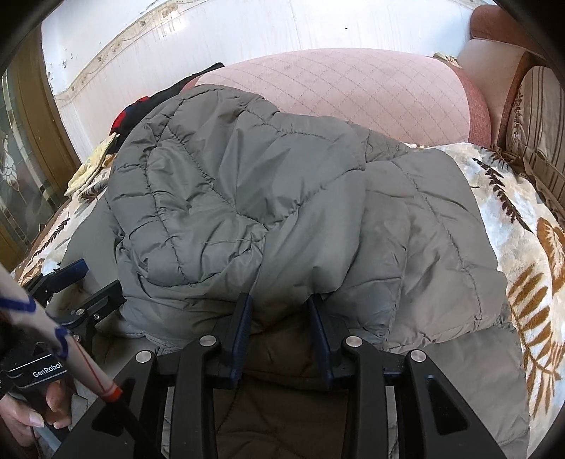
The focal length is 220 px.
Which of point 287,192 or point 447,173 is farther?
point 447,173

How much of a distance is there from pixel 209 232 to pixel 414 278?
11.9cm

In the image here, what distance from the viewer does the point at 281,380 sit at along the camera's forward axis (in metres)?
0.099

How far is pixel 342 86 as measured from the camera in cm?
31.5

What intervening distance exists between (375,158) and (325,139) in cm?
10.7

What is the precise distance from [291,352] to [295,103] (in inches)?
15.75

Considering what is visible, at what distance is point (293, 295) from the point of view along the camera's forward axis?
0.105 metres

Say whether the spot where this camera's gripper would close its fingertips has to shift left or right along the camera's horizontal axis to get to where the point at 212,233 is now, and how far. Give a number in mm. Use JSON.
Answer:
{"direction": "left", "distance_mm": 38}

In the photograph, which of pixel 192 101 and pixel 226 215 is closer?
pixel 226 215

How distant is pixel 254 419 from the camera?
8.8 centimetres

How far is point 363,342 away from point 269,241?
6.7 cm

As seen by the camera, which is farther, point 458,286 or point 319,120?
point 319,120

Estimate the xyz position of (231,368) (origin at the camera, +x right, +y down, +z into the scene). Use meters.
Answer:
(-0.017, 0.044, 0.067)

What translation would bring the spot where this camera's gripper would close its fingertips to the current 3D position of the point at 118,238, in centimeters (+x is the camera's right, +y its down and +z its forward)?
(-13.6, -4.2, 1.7)

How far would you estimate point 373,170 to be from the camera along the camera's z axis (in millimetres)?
171

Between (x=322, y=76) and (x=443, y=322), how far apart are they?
430 mm

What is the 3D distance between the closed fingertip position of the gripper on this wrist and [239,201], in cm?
6.9

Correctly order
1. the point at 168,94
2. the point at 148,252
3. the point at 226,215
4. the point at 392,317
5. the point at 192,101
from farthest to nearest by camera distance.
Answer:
the point at 168,94 > the point at 192,101 > the point at 226,215 > the point at 148,252 > the point at 392,317

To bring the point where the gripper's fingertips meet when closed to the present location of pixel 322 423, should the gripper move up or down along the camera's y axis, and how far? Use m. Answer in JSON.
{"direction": "down", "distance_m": 0.053}

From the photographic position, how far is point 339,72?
1.013ft

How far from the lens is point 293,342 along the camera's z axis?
108 mm

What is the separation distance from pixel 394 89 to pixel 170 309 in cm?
47.4

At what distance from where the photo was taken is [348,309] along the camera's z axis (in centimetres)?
9.6

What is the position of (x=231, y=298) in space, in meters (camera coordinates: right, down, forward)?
(-0.025, 0.029, 0.111)

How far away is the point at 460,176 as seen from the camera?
14.2 centimetres

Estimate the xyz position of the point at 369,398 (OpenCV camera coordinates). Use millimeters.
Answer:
(26, 45, 48)

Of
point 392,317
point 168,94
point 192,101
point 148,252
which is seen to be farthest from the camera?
point 168,94
